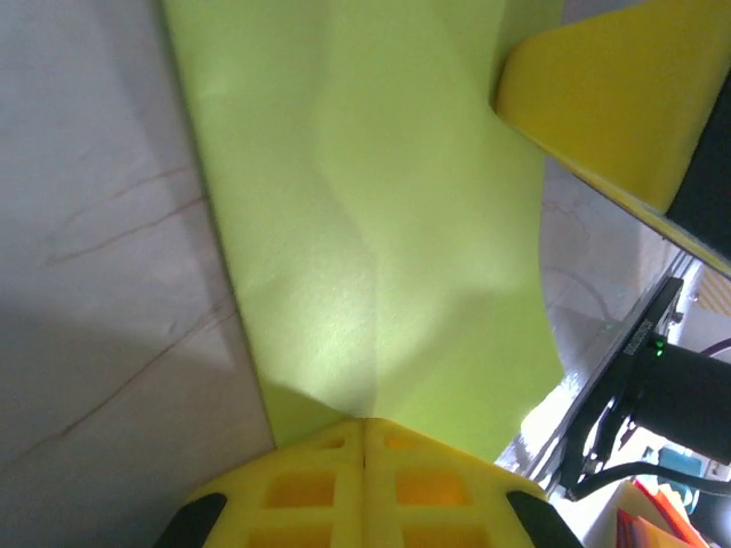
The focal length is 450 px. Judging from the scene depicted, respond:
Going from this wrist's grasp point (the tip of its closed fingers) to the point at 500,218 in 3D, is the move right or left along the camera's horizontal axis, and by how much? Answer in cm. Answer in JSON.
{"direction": "right", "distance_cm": 3.4}

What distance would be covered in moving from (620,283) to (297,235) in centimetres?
22.3

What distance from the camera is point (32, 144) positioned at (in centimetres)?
4.1

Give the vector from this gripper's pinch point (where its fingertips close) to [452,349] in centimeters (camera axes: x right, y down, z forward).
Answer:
(2.3, -1.6, 2.0)

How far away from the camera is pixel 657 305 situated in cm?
32.9

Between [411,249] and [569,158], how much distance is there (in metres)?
0.033

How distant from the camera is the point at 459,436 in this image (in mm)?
132

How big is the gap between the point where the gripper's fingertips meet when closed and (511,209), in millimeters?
68

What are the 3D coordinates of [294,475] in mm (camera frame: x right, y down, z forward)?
(-10, 31, 70)

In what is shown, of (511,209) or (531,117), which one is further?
(511,209)

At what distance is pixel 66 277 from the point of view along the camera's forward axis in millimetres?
46

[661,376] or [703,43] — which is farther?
[661,376]

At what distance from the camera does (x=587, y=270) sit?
0.597 ft

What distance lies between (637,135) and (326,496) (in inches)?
3.03

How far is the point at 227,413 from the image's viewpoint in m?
0.067

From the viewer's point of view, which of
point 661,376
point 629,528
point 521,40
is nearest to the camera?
point 521,40

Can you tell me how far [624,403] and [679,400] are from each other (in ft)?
0.099

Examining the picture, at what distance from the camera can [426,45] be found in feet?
0.243

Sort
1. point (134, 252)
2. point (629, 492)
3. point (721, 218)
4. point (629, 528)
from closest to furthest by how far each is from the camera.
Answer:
1. point (134, 252)
2. point (721, 218)
3. point (629, 528)
4. point (629, 492)

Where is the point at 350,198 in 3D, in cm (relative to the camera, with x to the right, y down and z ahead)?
(-0.1, -1.2, 7.2)

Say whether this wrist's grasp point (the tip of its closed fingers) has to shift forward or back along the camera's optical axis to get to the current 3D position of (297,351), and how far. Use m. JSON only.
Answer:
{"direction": "back", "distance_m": 0.019}

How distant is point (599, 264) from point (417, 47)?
0.156m

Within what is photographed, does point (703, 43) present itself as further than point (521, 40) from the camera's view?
No

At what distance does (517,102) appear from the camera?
0.088 meters

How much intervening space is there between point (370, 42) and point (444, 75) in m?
0.020

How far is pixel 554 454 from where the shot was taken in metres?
0.242

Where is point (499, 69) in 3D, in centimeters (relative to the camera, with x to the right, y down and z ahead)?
(2.9, -4.3, 9.2)
